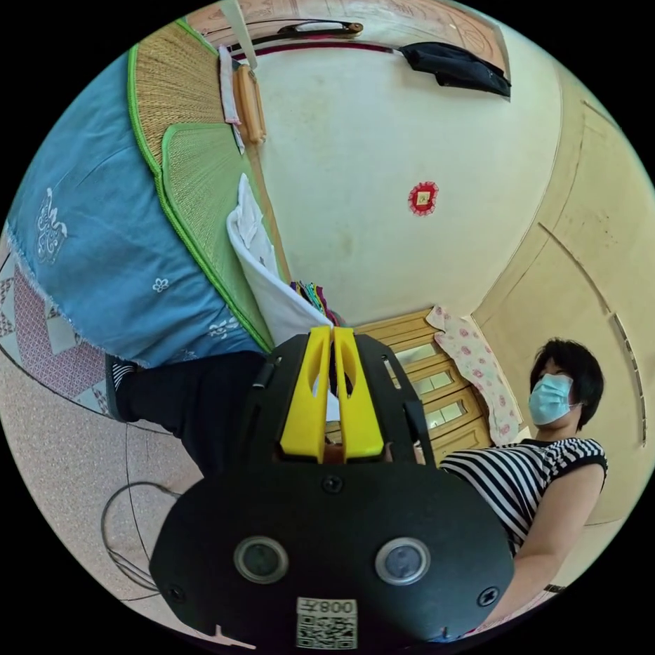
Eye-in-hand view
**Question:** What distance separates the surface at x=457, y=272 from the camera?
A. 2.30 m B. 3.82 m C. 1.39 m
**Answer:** A. 2.30 m

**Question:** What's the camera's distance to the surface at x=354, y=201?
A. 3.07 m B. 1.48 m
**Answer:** B. 1.48 m

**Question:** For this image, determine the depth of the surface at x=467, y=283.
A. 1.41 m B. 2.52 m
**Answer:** B. 2.52 m

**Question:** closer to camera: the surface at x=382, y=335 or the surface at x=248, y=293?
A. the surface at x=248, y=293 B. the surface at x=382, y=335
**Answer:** A. the surface at x=248, y=293

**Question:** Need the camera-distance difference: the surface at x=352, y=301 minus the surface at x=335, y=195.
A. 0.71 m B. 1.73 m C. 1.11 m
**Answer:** C. 1.11 m

